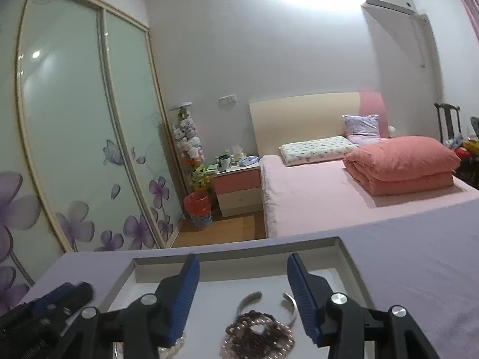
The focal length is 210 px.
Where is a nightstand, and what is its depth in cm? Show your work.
Position in the image: (237, 186)
Opposite edges: (233, 166), (241, 214)
Apparent size = √((241 − 233)² + (214 − 166)²) = 49 px
Physical size ≈ 46.2 cm
Distance from the camera = focal length × physical size ÷ apparent size = 210 × 46.2 ÷ 49 = 198.0 cm
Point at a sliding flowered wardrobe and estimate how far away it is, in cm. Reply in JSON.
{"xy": [71, 165], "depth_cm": 83.8}
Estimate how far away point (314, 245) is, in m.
0.274
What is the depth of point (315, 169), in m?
1.488
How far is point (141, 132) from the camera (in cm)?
154.2
